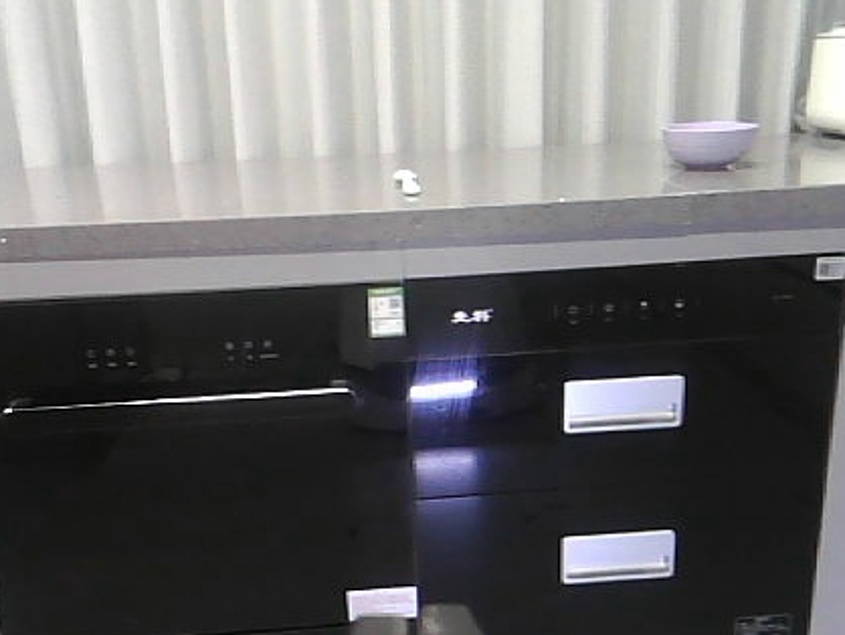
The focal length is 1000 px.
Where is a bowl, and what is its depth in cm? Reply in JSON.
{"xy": [708, 144], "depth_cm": 138.1}
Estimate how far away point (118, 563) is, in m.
1.361
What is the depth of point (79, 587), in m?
1.370
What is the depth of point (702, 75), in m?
1.824
